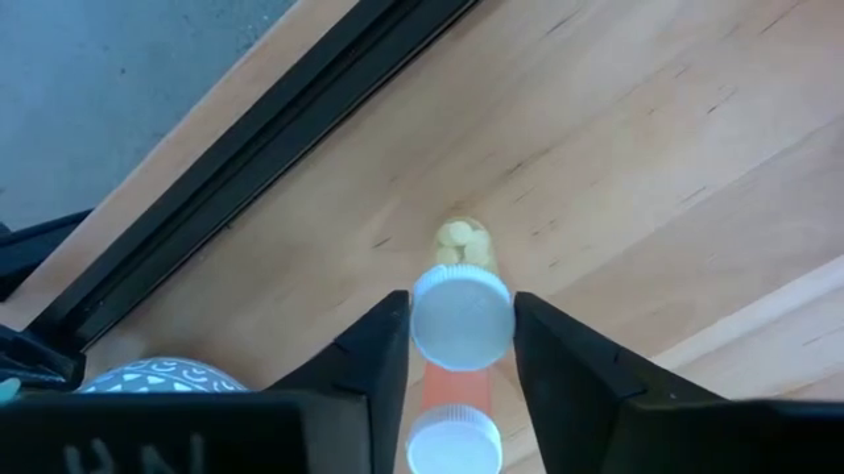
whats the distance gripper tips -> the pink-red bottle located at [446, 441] 34 mm.
